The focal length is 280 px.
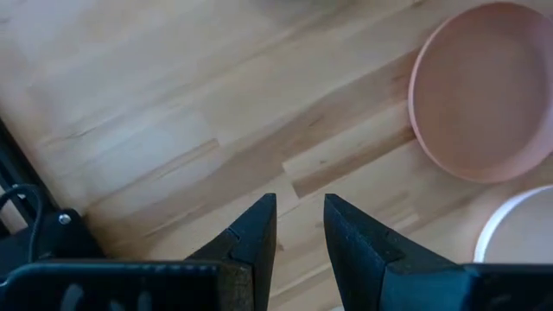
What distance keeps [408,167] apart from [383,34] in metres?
0.15

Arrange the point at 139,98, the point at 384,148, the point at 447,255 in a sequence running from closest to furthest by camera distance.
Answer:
1. the point at 139,98
2. the point at 384,148
3. the point at 447,255

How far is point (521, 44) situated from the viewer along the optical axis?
31.2 centimetres

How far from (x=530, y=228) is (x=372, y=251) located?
39.9cm

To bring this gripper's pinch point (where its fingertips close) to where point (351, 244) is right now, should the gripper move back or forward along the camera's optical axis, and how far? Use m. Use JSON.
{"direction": "back", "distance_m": 0.031}

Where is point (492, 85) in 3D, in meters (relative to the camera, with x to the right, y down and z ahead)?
(0.243, -0.082, 0.314)

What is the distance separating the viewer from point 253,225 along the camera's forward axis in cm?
7.6

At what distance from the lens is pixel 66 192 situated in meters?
0.28

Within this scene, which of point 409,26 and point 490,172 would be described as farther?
point 490,172

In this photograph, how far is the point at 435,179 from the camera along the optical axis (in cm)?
32.0

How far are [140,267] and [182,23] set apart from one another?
0.29m

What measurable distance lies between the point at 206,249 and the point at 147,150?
0.25 m

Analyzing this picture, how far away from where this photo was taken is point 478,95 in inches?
12.34

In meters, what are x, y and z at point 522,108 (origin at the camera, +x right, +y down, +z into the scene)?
(0.283, -0.057, 0.320)

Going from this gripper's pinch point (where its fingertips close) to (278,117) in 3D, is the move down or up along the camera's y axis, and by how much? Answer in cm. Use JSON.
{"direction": "up", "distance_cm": 6.1}

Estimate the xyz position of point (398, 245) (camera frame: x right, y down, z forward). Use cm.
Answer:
(2.9, 2.1, 6.6)

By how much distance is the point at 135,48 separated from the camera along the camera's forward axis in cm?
27.2

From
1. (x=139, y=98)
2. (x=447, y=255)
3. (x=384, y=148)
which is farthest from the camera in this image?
(x=447, y=255)

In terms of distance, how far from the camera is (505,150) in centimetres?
32.5

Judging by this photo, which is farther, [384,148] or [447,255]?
[447,255]

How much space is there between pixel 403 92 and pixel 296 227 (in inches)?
7.44

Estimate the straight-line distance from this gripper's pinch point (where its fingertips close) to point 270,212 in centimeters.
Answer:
2.6

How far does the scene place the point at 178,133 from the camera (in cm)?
28.6

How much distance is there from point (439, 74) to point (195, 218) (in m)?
0.31

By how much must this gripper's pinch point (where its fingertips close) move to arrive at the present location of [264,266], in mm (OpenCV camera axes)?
(-14, 9, -38)

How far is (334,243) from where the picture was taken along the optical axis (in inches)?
3.64
